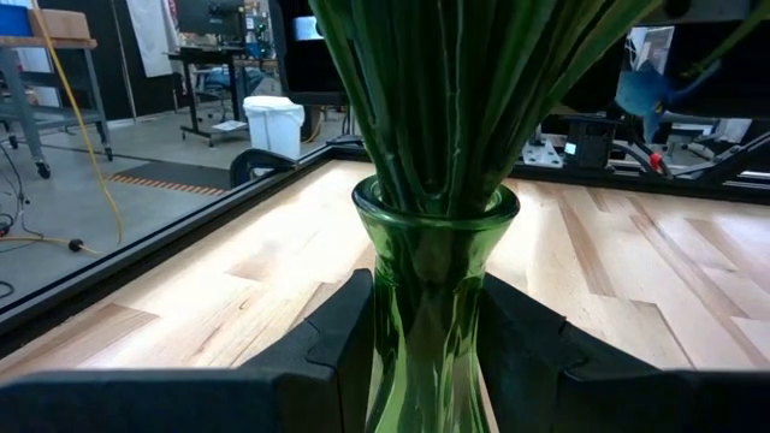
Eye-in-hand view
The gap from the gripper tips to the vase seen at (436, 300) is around 0.025 meters.
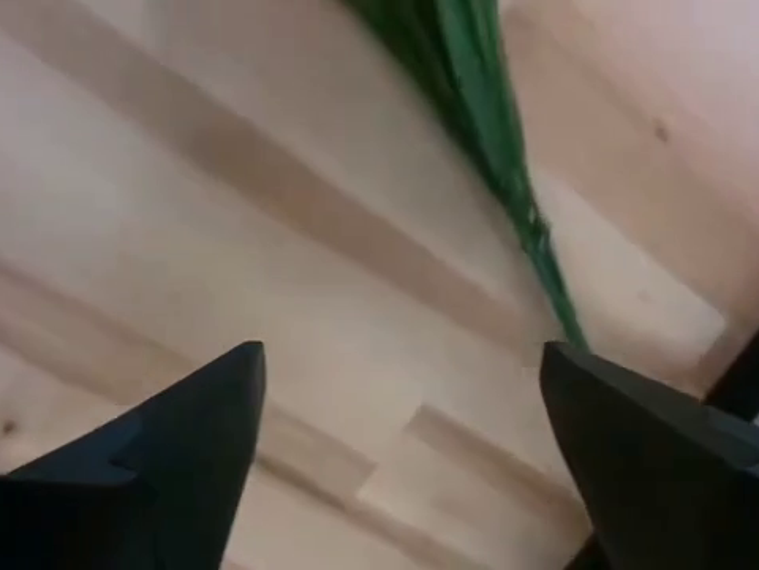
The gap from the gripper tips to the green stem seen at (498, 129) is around 0.092 meters.
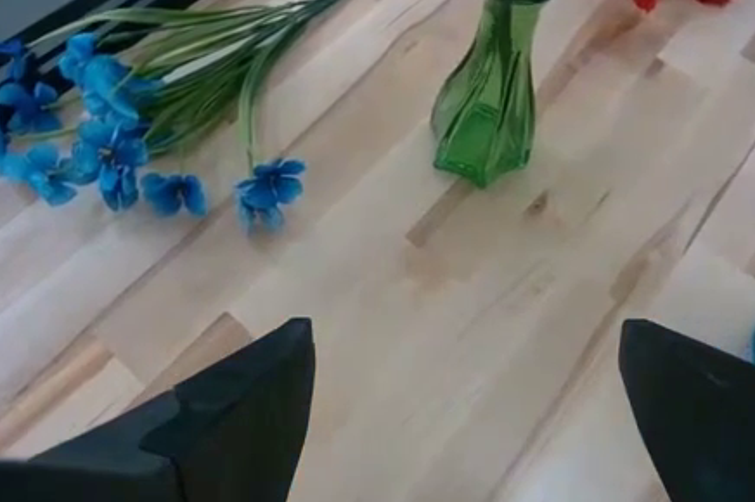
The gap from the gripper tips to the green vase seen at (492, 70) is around 0.205 meters.
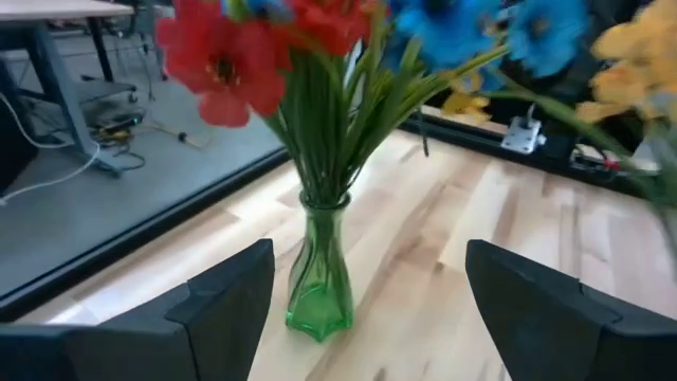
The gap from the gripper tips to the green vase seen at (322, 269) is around 0.165 meters.
